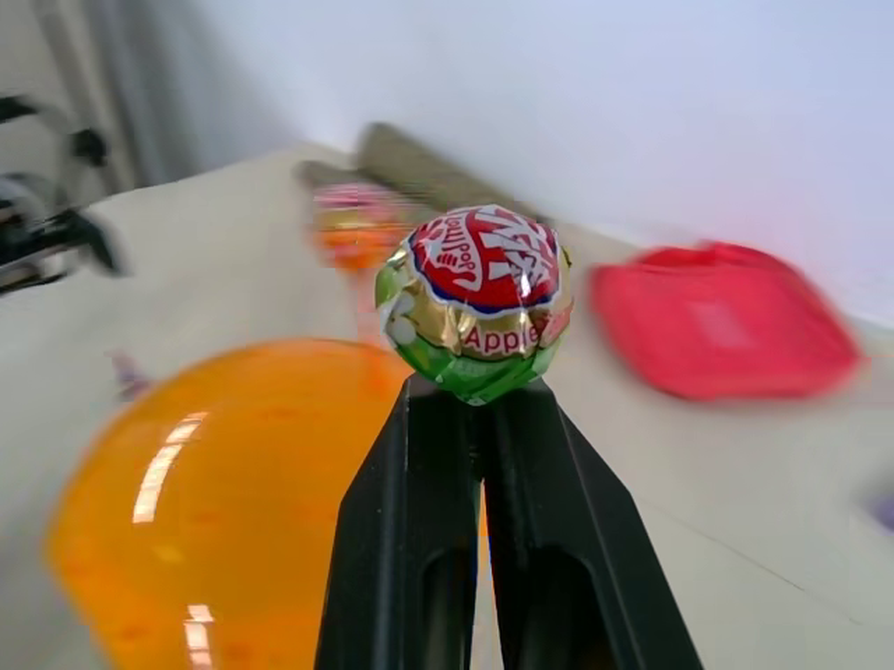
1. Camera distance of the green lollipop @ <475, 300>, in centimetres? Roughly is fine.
7
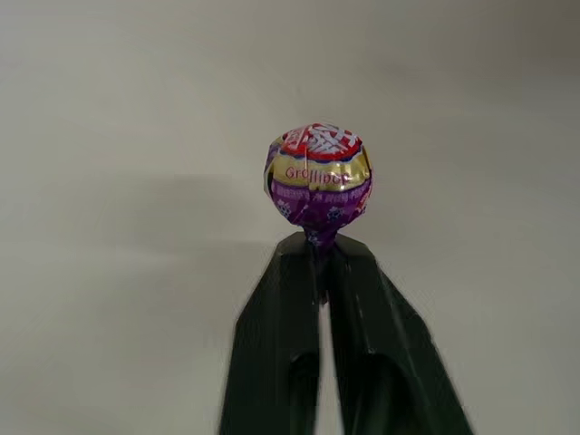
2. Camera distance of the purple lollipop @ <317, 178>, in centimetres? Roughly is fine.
8
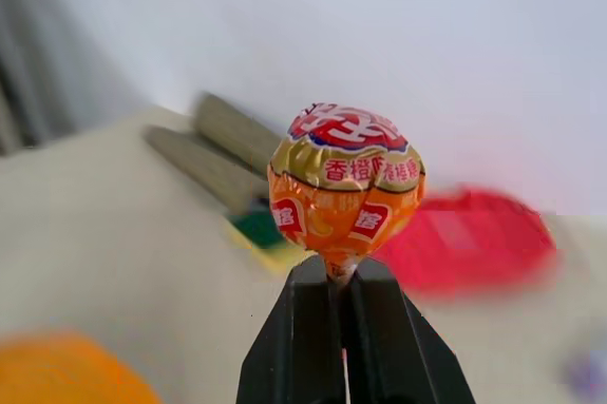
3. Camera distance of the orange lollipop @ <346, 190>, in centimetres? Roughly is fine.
7
